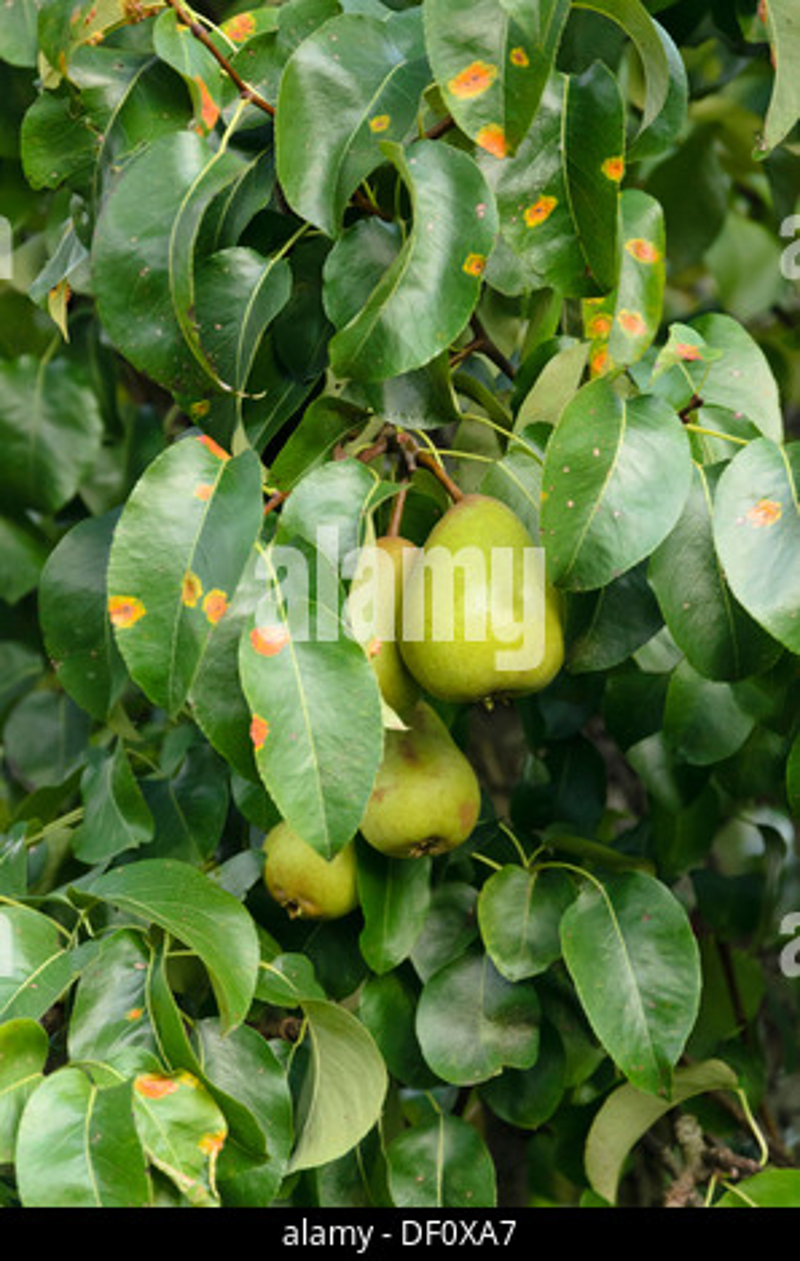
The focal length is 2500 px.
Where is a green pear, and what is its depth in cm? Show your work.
Location: (481, 607)
Edge pixels: (473, 495), (489, 701)
Size in pixels = √((489 − 473)² + (701 − 495)²) = 207 px
Real size ≈ 8.0 cm
Distance from the camera = focal length × real size ÷ size in pixels = 2500 × 8.0 ÷ 207 = 96.6 cm
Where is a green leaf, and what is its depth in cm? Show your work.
Location: (312, 715)
Edge pixels: (277, 554), (336, 851)
Size in pixels = √((336 − 277)² + (851 − 554)²) = 303 px
Real size ≈ 11.1 cm
Distance from the camera = focal length × real size ÷ size in pixels = 2500 × 11.1 ÷ 303 = 91.6 cm
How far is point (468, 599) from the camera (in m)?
0.954
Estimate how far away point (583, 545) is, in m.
0.940
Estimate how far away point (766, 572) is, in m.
0.949
